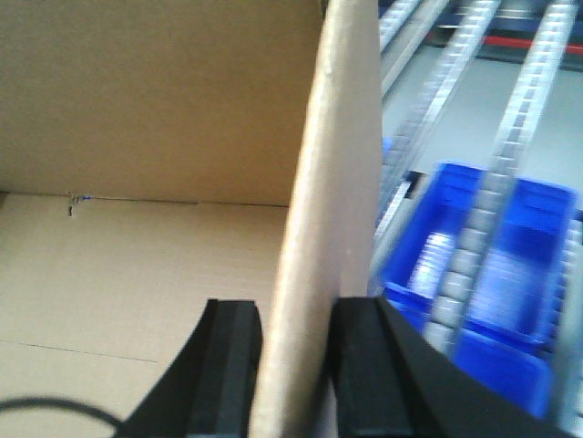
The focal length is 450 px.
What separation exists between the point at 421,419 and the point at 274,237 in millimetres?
293

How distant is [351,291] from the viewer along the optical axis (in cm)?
15.2

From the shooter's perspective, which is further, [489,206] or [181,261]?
[489,206]

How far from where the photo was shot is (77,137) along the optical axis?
294 millimetres

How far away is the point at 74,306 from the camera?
0.36 m

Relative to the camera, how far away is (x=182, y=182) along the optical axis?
33.1 centimetres

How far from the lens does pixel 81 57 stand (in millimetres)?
203

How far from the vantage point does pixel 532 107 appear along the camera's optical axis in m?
0.68

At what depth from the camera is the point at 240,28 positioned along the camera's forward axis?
0.16 meters

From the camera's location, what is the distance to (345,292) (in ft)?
0.45

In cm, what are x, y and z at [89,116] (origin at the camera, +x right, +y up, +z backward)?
(-11.6, 5.0, -26.4)

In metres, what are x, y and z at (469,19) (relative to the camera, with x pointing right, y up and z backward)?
(0.327, 0.335, -0.842)

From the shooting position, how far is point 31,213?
41.0 centimetres

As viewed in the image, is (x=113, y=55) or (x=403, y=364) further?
(x=113, y=55)

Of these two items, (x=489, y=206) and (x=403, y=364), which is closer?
(x=403, y=364)

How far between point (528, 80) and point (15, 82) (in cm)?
71.8

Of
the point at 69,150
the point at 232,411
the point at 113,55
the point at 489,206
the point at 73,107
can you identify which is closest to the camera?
the point at 232,411

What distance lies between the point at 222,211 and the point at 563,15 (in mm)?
749

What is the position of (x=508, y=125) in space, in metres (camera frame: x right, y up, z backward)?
(0.328, 0.116, -0.690)

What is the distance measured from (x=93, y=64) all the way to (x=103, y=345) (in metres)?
0.21

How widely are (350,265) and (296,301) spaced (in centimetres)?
6.3

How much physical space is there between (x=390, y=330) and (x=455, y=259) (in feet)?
1.61

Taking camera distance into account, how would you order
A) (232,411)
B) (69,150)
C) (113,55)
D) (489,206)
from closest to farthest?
(232,411), (113,55), (69,150), (489,206)
